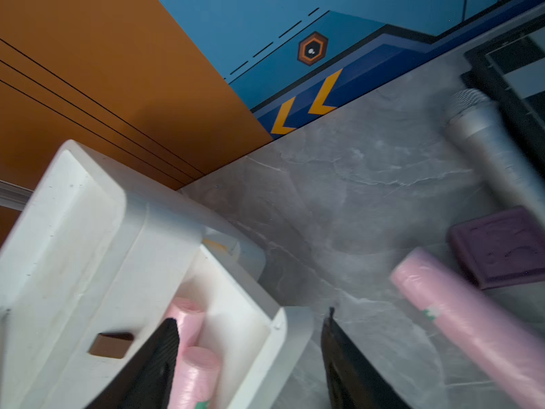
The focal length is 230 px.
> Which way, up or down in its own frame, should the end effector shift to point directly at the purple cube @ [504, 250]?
down
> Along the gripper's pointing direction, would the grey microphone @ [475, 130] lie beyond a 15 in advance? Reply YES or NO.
NO
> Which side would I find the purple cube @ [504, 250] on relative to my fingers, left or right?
right
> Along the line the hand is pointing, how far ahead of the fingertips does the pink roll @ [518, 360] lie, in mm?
49 mm
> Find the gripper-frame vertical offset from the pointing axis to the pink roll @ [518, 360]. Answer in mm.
down 99 mm
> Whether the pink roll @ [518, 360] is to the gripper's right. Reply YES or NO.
YES
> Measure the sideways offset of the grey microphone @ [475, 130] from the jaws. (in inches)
right 9.9 in
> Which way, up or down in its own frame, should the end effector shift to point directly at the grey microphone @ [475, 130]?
up
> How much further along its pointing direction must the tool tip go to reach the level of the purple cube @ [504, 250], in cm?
10.1 cm
